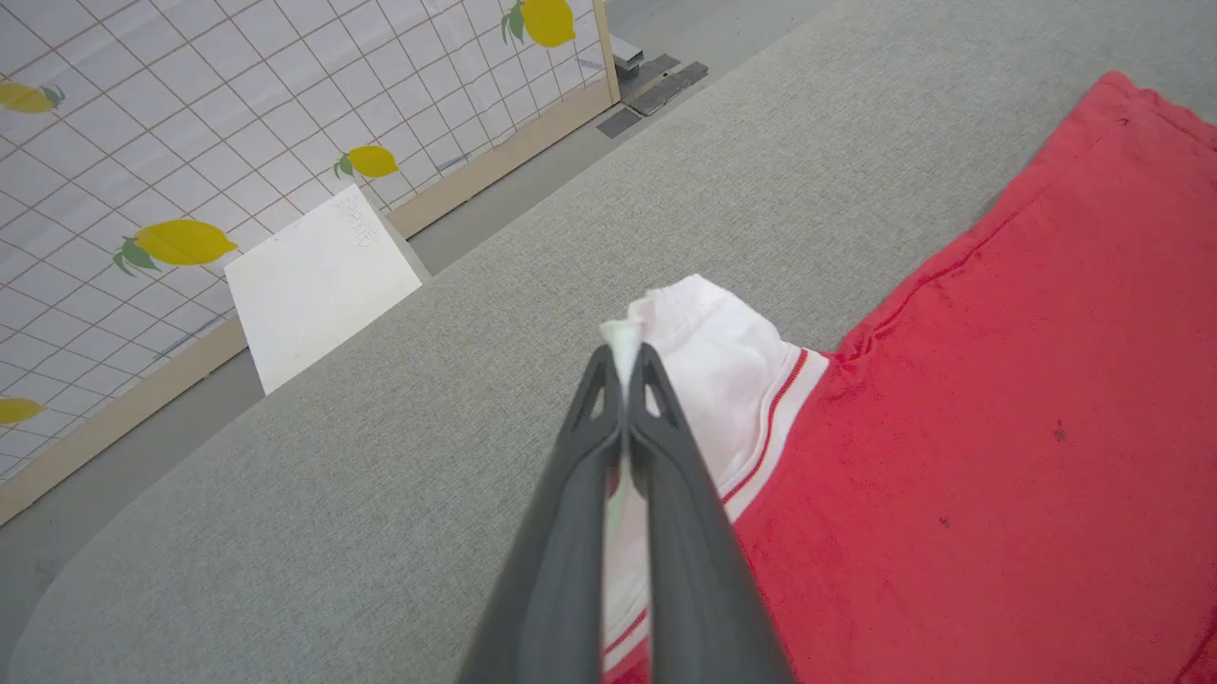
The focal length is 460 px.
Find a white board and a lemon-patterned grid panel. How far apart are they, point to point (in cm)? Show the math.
White board: pixel (319, 284), depth ≈ 60.9 cm
Lemon-patterned grid panel: pixel (189, 142), depth ≈ 53.1 cm
Offset in the image plane ≈ 20.0 cm
Depth offset = 60.9 − 53.1 = 7.8 cm
Straight-line distance = √(offset in the image plane² + depth offset²) = √(20.0² + 7.8²) = 21.5 cm
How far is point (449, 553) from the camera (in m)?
0.204
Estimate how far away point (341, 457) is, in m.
0.242
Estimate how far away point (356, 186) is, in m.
0.688
